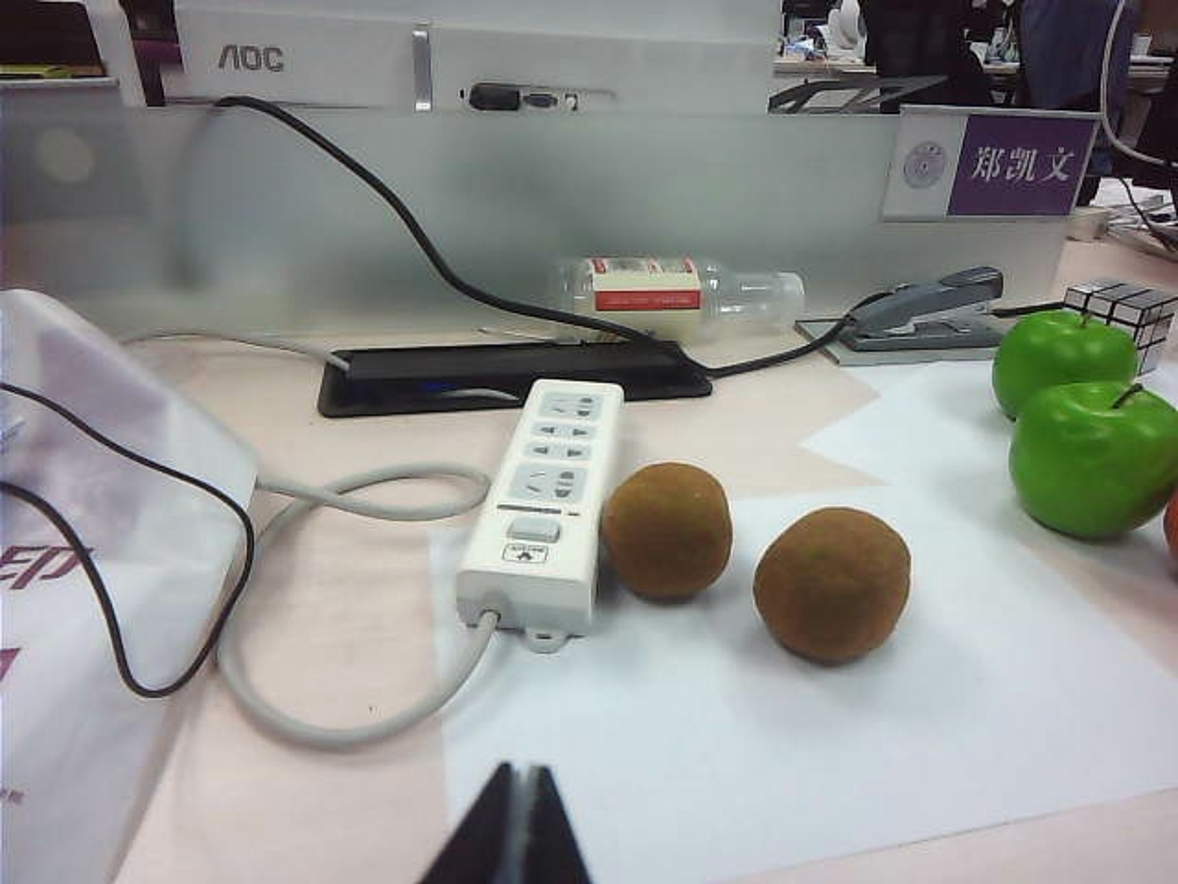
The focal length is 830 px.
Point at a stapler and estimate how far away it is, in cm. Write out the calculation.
Location: (926, 314)
Endpoints: (853, 312), (988, 307)
Size in the image = sqrt((988 - 853)^2 + (312 - 307)^2) = 135 px
Physical size: about 10.8 cm
Distance = focal length * physical size / size in the image = 830 * 10.8 / 135 = 66.4 cm
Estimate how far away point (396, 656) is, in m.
0.34
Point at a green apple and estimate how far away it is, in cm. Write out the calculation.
Location: (1094, 446)
Endpoints: (1093, 382), (1093, 536)
Size in the image = 536 - 382 = 154 px
Physical size: about 8.0 cm
Distance = focal length * physical size / size in the image = 830 * 8.0 / 154 = 43.1 cm
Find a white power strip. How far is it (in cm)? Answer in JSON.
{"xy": [529, 566], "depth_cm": 34.2}
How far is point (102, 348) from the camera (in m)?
0.43
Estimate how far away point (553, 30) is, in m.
0.72
